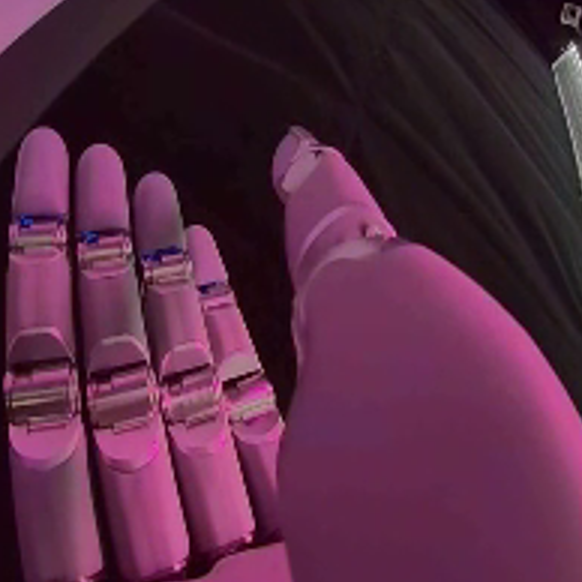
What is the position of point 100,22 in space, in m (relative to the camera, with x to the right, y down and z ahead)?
(-0.167, -0.185, 0.302)

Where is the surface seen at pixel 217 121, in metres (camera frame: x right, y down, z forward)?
(-0.141, -0.256, 0.734)

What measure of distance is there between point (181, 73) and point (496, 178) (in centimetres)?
99.7

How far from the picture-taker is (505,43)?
172.9 cm

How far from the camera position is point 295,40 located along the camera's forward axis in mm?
921

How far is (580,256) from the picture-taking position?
4.461 ft

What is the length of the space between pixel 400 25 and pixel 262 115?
73.5cm

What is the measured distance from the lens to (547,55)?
7.164 ft

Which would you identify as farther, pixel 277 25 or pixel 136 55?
pixel 277 25

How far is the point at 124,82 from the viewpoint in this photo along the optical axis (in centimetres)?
66.3

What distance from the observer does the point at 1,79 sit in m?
0.212

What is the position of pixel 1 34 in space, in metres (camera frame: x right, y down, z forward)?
(-0.172, -0.120, 0.187)

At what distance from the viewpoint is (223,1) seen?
84.5 centimetres

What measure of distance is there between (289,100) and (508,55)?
59.03 inches

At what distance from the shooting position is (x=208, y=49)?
77.8 cm

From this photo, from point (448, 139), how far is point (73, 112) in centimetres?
98.5

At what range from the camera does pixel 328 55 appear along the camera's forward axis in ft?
3.163

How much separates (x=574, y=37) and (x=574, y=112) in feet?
2.329

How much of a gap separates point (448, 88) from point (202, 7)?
0.837 m

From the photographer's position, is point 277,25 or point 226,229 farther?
point 277,25
